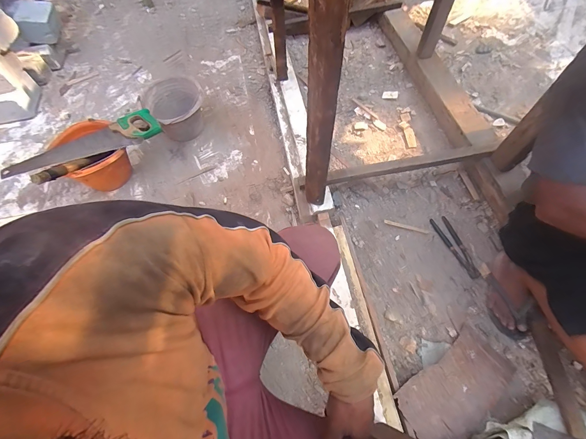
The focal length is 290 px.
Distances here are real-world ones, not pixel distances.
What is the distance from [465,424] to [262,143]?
1.077 m

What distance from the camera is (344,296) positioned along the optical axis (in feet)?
2.650

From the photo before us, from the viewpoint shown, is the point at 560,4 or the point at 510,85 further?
the point at 560,4

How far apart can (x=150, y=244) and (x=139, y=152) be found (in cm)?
110.8

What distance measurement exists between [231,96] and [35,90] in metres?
0.865

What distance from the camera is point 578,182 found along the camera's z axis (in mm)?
570

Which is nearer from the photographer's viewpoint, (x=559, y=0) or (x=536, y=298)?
(x=536, y=298)

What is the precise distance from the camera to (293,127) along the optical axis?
3.665 feet

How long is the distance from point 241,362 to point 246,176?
0.726 metres

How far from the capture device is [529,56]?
137.8cm

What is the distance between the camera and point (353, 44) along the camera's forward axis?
1468 millimetres

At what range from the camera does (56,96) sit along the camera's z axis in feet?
4.350

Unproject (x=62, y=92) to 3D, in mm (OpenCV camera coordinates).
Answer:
(-1068, -589, 1334)

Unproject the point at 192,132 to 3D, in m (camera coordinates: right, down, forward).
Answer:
(-0.410, -0.356, 1.173)

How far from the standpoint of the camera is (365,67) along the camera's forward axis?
138.3 cm

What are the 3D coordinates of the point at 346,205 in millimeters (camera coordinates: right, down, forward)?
(189, -48, 1006)

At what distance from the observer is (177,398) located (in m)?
0.234

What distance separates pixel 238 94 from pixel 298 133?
1.314ft

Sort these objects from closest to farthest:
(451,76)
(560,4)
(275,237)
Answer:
(275,237) → (451,76) → (560,4)

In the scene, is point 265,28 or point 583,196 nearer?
point 583,196

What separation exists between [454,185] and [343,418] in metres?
0.943

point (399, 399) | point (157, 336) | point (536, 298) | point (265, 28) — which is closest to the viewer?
point (157, 336)

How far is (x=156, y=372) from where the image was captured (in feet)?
0.715
